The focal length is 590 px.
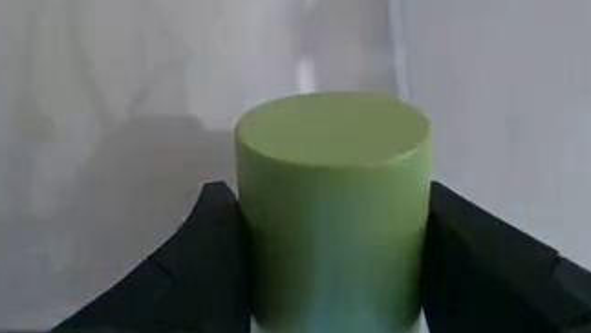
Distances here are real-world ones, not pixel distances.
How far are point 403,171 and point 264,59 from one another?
3.01 inches

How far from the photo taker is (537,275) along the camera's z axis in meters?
0.07

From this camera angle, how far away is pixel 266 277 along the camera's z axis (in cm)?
9.2

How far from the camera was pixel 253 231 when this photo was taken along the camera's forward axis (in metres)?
0.09

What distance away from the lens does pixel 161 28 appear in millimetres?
144

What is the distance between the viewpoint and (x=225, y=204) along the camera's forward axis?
0.320 feet

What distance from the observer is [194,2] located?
146 mm

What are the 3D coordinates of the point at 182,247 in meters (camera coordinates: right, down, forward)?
(-0.015, 0.011, 0.080)

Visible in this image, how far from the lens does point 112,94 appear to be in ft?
0.46

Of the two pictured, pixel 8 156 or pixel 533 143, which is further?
pixel 533 143

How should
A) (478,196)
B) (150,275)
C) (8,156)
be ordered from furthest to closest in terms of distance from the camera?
(478,196), (8,156), (150,275)

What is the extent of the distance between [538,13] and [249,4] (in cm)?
8.5

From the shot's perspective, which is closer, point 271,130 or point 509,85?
point 271,130

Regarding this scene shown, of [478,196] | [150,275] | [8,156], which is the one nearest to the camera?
[150,275]

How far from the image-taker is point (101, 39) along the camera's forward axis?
14.0cm

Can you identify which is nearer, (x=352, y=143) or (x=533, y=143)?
(x=352, y=143)

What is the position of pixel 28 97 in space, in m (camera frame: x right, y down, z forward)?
(-0.062, -0.016, 0.136)

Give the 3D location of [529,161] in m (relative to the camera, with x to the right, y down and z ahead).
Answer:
(0.065, -0.002, 0.169)

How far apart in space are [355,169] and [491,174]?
0.10 m

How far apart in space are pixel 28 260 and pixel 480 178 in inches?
4.58

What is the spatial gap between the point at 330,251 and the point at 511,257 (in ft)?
0.08

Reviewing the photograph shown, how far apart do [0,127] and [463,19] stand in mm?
123

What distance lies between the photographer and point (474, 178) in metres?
0.17
